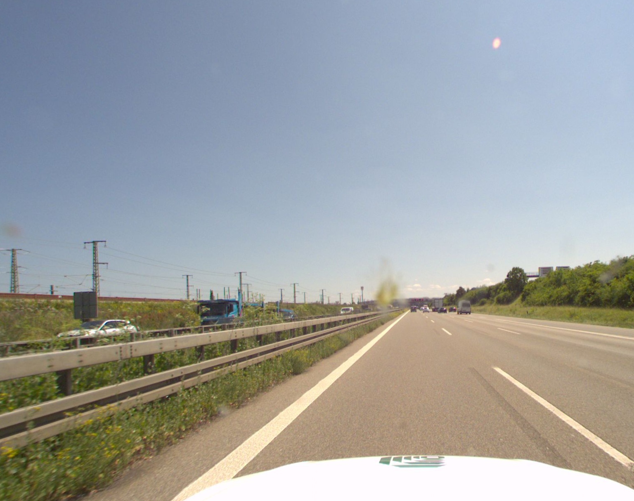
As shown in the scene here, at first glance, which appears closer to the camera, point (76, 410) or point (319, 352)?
point (76, 410)

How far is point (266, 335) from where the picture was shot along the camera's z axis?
10489 millimetres

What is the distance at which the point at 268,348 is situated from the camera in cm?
915

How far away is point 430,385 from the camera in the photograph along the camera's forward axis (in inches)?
285

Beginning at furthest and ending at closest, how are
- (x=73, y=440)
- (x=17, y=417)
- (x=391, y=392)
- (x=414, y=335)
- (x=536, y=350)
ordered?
(x=414, y=335) > (x=536, y=350) > (x=391, y=392) > (x=73, y=440) > (x=17, y=417)

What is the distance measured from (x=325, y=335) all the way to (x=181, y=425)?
9.49 m

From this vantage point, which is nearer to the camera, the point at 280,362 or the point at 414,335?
the point at 280,362

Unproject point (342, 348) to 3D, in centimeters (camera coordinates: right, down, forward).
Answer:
(101, 362, 1478)

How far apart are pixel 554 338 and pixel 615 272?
117 ft

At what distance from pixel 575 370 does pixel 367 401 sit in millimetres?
5235

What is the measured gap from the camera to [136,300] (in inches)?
2232

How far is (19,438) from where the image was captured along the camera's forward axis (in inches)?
146

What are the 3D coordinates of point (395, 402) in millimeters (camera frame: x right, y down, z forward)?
(1243, 2376, 6045)

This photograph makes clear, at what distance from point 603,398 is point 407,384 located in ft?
11.4

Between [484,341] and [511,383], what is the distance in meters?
9.52

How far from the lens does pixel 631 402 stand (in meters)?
4.98

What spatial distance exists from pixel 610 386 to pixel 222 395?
21.9 feet

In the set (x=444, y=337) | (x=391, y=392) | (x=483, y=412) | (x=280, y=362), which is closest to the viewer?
(x=483, y=412)

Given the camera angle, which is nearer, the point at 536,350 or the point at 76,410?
the point at 76,410

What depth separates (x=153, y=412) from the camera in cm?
506

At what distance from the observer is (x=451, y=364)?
32.2 feet

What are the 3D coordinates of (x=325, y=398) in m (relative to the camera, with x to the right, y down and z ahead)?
(0.17, 2.47, 6.66)

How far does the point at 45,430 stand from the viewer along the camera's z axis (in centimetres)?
385
